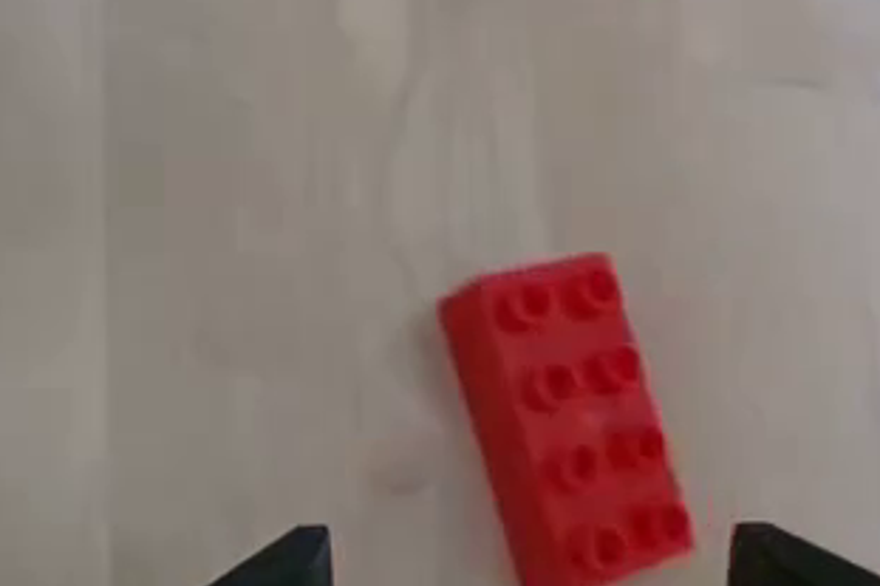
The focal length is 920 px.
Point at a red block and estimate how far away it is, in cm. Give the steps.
Pixel: (533, 318)
Opposite edges: (519, 269), (613, 578)
Size in pixels = √((613 - 519)² + (578 - 269)²) = 323 px
Actual size ≈ 5.8 cm
Depth = focal length × actual size / size in pixels = 920 × 5.8 / 323 = 16.5 cm
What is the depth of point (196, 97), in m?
0.169
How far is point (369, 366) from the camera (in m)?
0.174
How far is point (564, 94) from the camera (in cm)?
20.5
